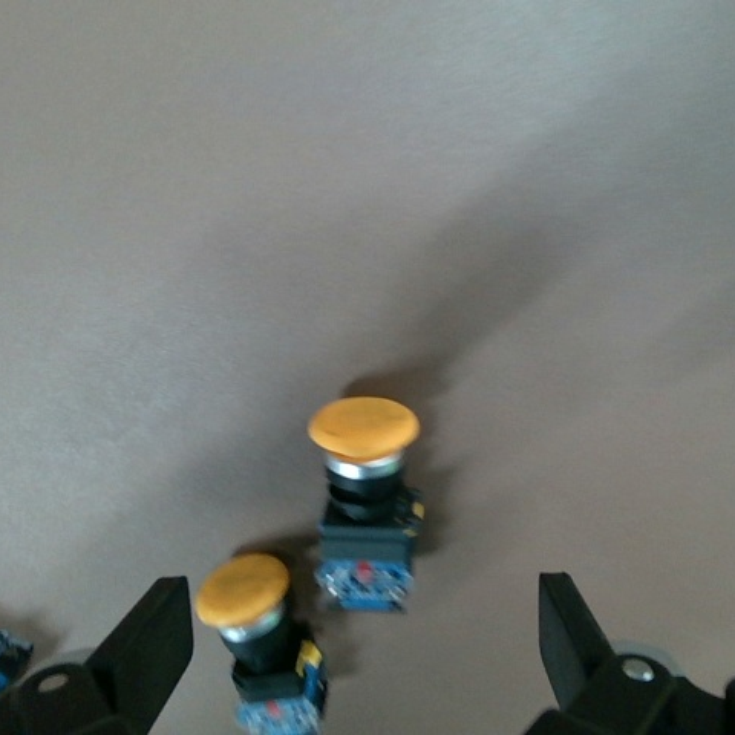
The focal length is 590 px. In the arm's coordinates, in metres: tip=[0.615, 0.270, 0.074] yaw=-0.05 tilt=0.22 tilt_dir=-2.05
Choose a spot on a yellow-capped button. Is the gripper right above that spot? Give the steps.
Yellow-capped button: pixel (362, 429)
Where the gripper would land: (387, 487)
Offset right in the picture ≈ -0.008 m
Offset up in the picture ≈ 0.023 m
Picture right, in the arm's axes = (cos(yaw), sin(yaw)) = (cos(-0.05), sin(-0.05)) = (0.999, -0.050)
Picture up, in the arm's axes = (-sin(yaw), cos(yaw)) = (0.050, 0.999)
Move = offset right * picture right + offset up * picture up = -0.008 * (0.999, -0.050) + 0.023 * (0.050, 0.999) = (-0.007, 0.023) m
Target = tip + move = (0.615, 0.270) + (-0.007, 0.023) = (0.608, 0.293) m
Length of the move = sqrt((-0.007)^2 + 0.023^2) = 0.024 m
Lined up (within 0.02 m)? 0.024 >= 0.02, so no
